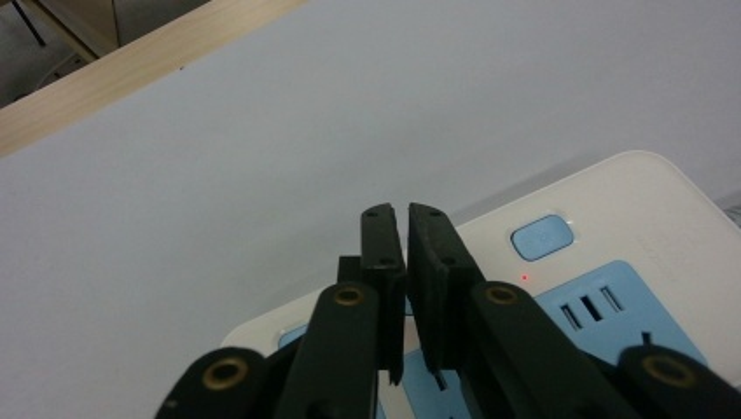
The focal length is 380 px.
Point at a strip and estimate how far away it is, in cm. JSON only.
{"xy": [630, 227], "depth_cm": 11.8}
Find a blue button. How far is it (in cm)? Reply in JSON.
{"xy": [542, 238], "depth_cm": 12.2}
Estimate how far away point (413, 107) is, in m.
0.195
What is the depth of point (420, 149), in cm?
18.3
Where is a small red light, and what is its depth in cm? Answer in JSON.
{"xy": [525, 276], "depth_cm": 11.8}
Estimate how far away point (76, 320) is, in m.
0.179
